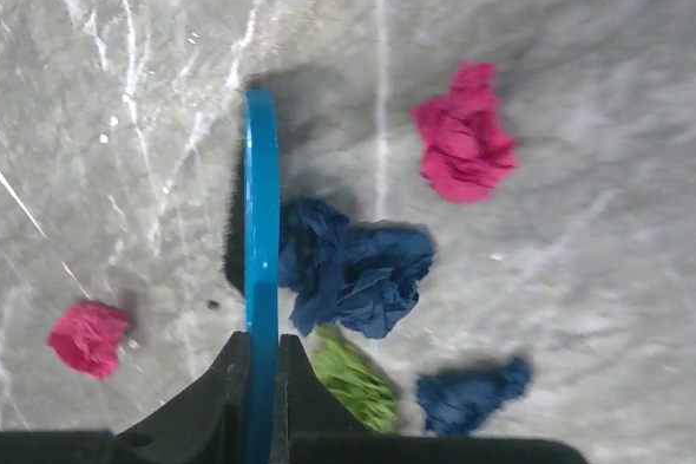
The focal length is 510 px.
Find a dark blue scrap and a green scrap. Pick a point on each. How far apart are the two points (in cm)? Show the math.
Dark blue scrap: pixel (464, 397), depth ≈ 23.1 cm
Green scrap: pixel (360, 389), depth ≈ 26.0 cm
Gap across the image ≈ 4.3 cm
Depth gap = 26.0 − 23.1 = 2.9 cm
Distance = √(gap across the image² + depth gap²) = √(4.3² + 2.9²) = 5.2 cm
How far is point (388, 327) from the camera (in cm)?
22.4
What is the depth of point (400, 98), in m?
0.189
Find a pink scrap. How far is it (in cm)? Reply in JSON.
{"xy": [467, 162], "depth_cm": 18.1}
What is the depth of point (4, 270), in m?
0.296
